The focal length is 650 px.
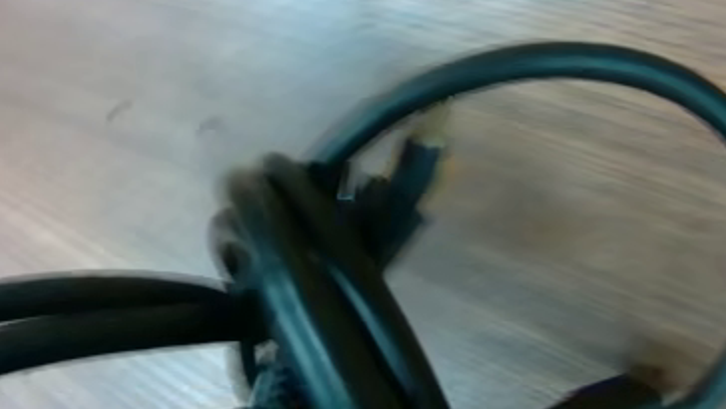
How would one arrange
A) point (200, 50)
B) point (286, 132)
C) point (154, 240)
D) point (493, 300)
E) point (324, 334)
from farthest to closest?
point (154, 240) > point (200, 50) > point (286, 132) > point (493, 300) > point (324, 334)

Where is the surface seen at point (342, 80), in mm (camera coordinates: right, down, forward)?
(-7, -46, 250)

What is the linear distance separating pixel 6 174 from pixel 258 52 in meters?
0.185

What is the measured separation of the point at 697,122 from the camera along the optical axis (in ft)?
0.592

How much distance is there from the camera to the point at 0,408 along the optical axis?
0.391 m

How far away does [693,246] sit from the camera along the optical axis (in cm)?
18.2

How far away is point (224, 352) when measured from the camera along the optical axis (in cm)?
29.1

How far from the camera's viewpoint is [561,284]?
0.205 meters

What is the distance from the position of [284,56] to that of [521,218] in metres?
0.117

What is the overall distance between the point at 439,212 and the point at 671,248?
7.9cm

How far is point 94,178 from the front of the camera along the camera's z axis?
13.11 inches

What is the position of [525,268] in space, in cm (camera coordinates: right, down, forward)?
(5.5, 2.1, 21.2)

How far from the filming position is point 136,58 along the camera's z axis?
12.30 inches

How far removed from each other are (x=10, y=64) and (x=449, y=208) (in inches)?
10.42

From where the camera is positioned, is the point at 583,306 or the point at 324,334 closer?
the point at 324,334

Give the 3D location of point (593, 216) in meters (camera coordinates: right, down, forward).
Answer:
(0.073, 0.004, 0.198)

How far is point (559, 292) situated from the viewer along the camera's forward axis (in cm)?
20.5

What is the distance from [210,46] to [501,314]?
167mm

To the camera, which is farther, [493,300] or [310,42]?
[310,42]

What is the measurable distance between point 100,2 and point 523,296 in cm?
24.3

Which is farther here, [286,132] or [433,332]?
[286,132]

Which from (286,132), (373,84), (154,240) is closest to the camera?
(373,84)

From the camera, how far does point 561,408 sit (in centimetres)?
19.8
